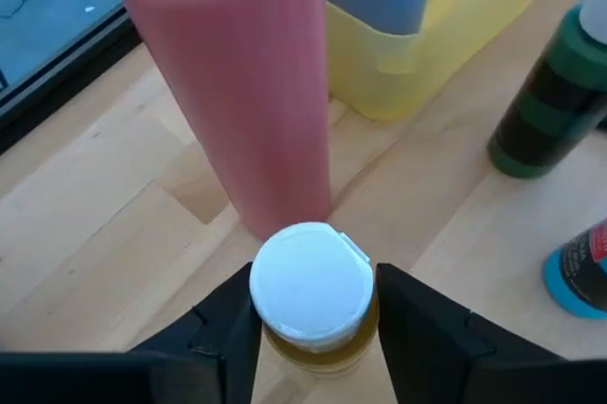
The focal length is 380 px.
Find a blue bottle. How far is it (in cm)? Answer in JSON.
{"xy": [606, 263], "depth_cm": 12.9}
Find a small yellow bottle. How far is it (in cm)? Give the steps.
Pixel: (312, 291)
Endpoints: (255, 306), (373, 293)
Size in pixels = √((373 − 255)² + (306 − 293)²) = 119 px
Actual size ≈ 2.5 cm
Distance from the camera = focal length × actual size / size in pixels = 380 × 2.5 / 119 = 8.0 cm
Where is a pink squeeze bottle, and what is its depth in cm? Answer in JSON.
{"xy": [243, 105], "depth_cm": 10.6}
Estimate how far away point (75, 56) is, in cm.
25.1
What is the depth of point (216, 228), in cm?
19.6
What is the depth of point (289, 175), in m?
0.145
